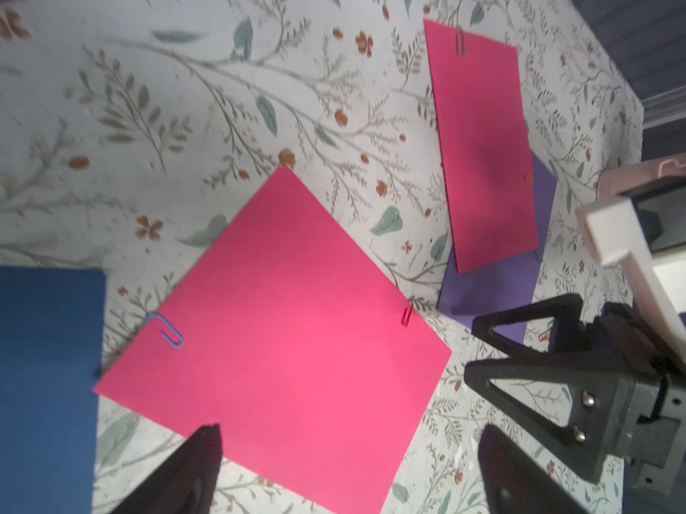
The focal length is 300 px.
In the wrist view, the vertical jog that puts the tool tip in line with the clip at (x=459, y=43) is 137 millimeters up.
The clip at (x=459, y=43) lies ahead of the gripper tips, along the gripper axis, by 281 millimeters.
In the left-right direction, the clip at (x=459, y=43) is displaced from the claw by 107 millimeters right.
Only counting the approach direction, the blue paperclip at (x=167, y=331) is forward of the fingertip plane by 67 millimeters.
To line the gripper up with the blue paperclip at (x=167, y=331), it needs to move 95 millimeters left.
